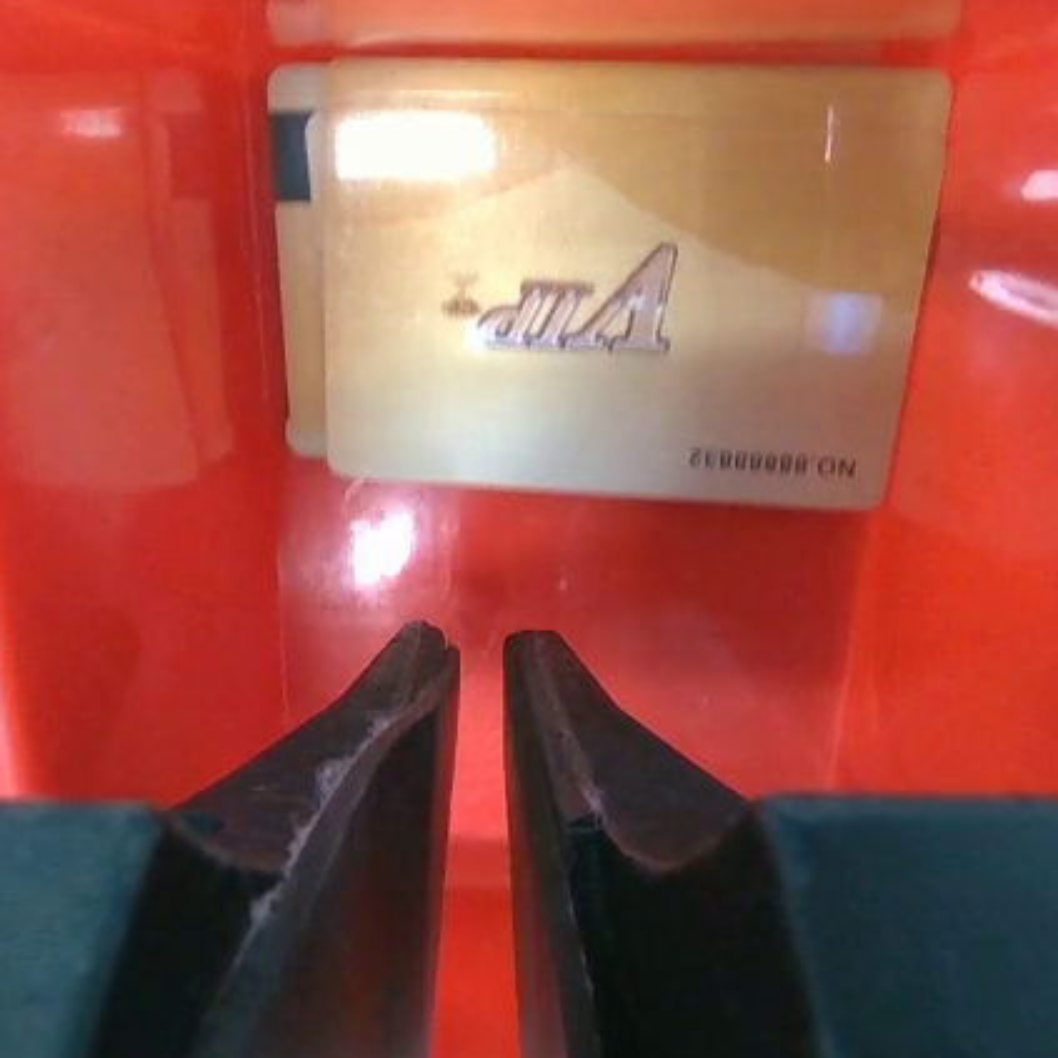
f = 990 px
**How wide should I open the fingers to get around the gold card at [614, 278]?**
approximately 5.9 cm

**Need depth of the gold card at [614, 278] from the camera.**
approximately 13.8 cm

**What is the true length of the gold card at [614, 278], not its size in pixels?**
approximately 8.3 cm

